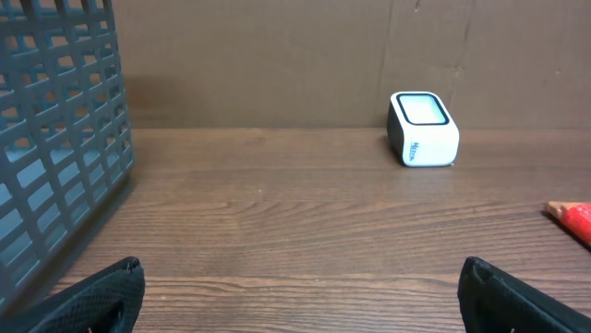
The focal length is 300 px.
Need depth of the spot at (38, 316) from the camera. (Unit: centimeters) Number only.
5.9
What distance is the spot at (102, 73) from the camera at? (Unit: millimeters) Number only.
318
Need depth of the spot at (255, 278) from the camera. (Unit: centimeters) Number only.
29.1
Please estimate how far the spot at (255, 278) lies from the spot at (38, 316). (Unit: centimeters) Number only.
24.5
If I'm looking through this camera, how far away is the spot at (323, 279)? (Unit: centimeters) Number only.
29.1
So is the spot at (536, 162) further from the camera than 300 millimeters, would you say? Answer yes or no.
Yes.
